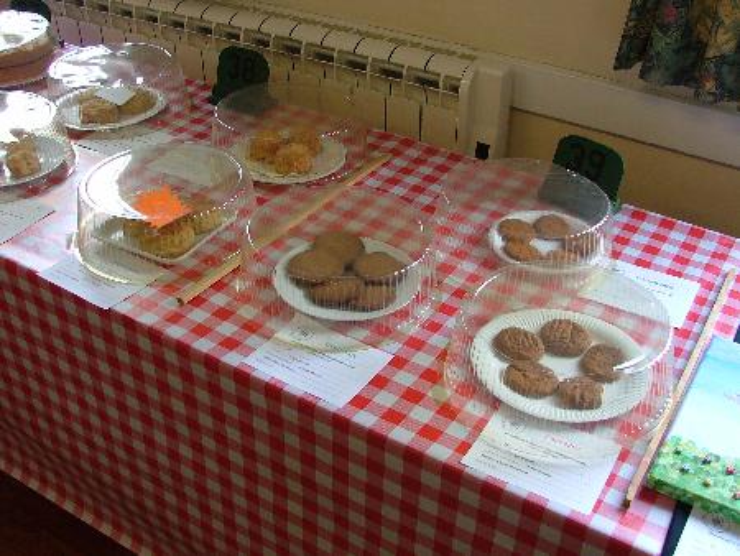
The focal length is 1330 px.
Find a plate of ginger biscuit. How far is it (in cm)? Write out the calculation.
Pixel: (559, 366)
Edges: (471, 347), (648, 384)
Size in the image = √((648 − 471)² + (384 − 347)²) = 181 px
Physical size ≈ 18.5 cm
Distance from the camera = focal length × physical size ÷ size in the image = 1330 × 18.5 ÷ 181 = 135.9 cm
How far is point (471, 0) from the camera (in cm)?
184.7
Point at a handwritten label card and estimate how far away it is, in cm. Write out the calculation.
Pixel: (545, 459)
Edges: (476, 441), (607, 477)
Size in the image = √((607 − 476)² + (477 − 441)²) = 136 px
Physical size ≈ 13.1 cm
Distance from the camera = focal length × physical size ÷ size in the image = 1330 × 13.1 ÷ 136 = 128.1 cm
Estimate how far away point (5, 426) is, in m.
1.735
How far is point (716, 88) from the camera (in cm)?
161.6
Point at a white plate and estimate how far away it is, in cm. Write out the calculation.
Pixel: (559, 367)
Edges: (471, 347), (648, 385)
Size in the image = √((648 − 471)² + (385 − 347)²) = 181 px
Physical size ≈ 18.5 cm
Distance from the camera = focal length × physical size ÷ size in the image = 1330 × 18.5 ÷ 181 = 135.9 cm
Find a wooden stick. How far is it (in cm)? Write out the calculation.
Pixel: (280, 229)
Edges: (178, 301), (388, 155)
Size in the image = √((388 − 178)² + (301 − 155)²) = 256 px
Physical size ≈ 29.1 cm
Distance from the camera = focal length × physical size ÷ size in the image = 1330 × 29.1 ÷ 256 = 151.2 cm
